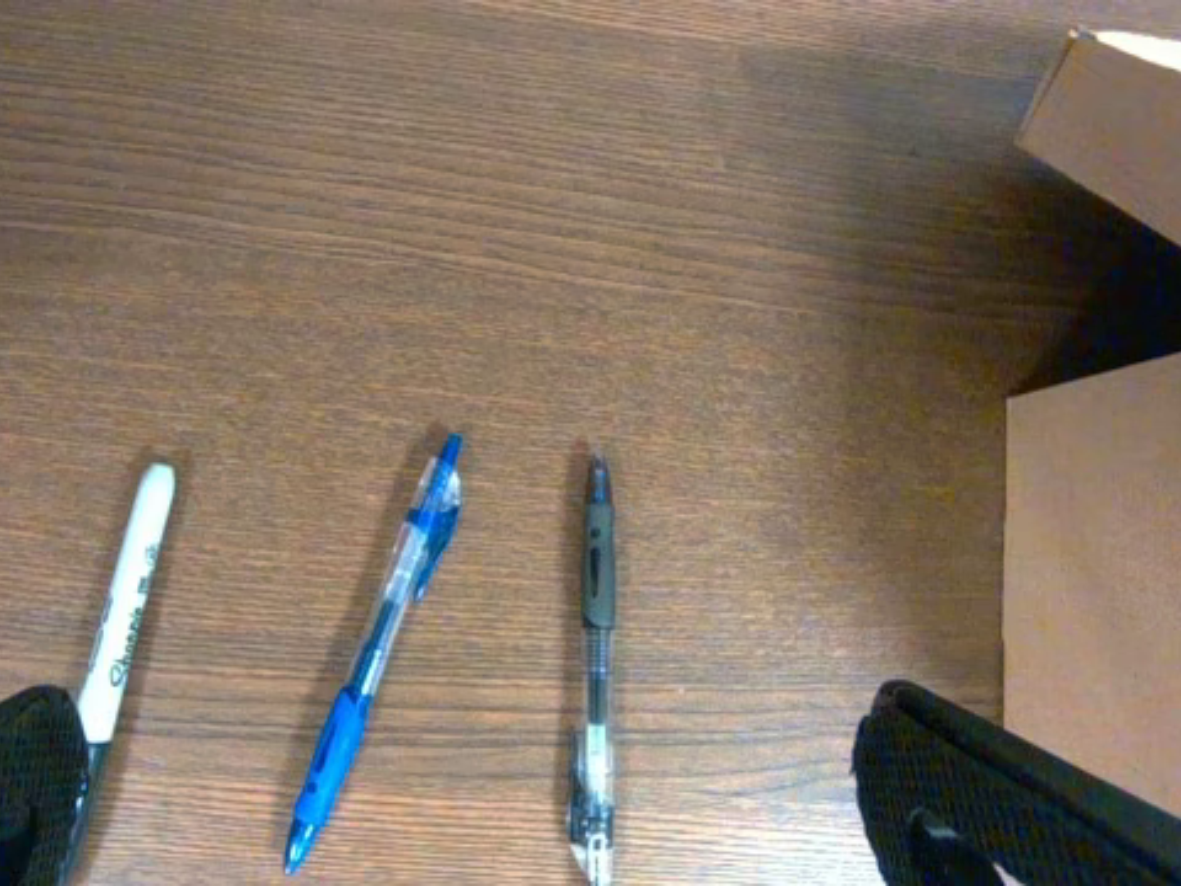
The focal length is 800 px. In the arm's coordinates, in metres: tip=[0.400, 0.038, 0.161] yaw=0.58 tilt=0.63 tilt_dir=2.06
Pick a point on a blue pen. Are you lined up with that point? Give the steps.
Blue pen: at (377, 653)
Going straight down, the gripper lands at: (444, 634)
Offset right in the picture ≈ -0.021 m
Offset up in the picture ≈ -0.005 m
Picture right, in the arm's axes = (cos(yaw), sin(yaw)) = (cos(0.58), sin(0.58)) = (0.836, 0.548)
Picture up, in the arm's axes = (-sin(yaw), cos(yaw)) = (-0.548, 0.836)
Move = offset right × picture right + offset up × picture up = -0.021 × (0.836, 0.548) + (-0.005) × (-0.548, 0.836) = (-0.015, -0.016) m
Target = tip + move = (0.400, 0.038) + (-0.015, -0.016) = (0.385, 0.022) m
Length of the move = √((-0.015)² + (-0.016)²) = 0.022 m
Lined up (within 0.02 m)? 0.022 ≥ 0.02, so no
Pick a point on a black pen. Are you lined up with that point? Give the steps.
Black pen: at (596, 660)
Going straight down, the gripper lands at: (444, 634)
Offset right in the picture ≈ 0.050 m
Offset up in the picture ≈ -0.008 m
Picture right, in the arm's axes = (cos(yaw), sin(yaw)) = (cos(0.58), sin(0.58)) = (0.836, 0.548)
Picture up, in the arm's axes = (-sin(yaw), cos(yaw)) = (-0.548, 0.836)
Move = offset right × picture right + offset up × picture up = 0.050 × (0.836, 0.548) + (-0.008) × (-0.548, 0.836) = (0.046, 0.021) m
Target = tip + move = (0.400, 0.038) + (0.046, 0.021) = (0.446, 0.059) m
Length of the move = √(0.046² + 0.021²) = 0.051 m
Lined up (within 0.02 m)? 0.051 ≥ 0.02, so no
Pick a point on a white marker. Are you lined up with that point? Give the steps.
White marker: at (129, 599)
Going straight down, the gripper lands at: (444, 634)
Offset right in the picture ≈ -0.098 m
Offset up in the picture ≈ 0.011 m
Picture right, in the arm's axes = (cos(yaw), sin(yaw)) = (cos(0.58), sin(0.58)) = (0.836, 0.548)
Picture up, in the arm's axes = (-sin(yaw), cos(yaw)) = (-0.548, 0.836)
Move = offset right × picture right + offset up × picture up = -0.098 × (0.836, 0.548) + 0.011 × (-0.548, 0.836) = (-0.088, -0.045) m
Target = tip + move = (0.400, 0.038) + (-0.088, -0.045) = (0.312, -0.007) m
Length of the move = √((-0.088)² + (-0.045)²) = 0.099 m
Lined up (within 0.02 m)? 0.099 ≥ 0.02, so no
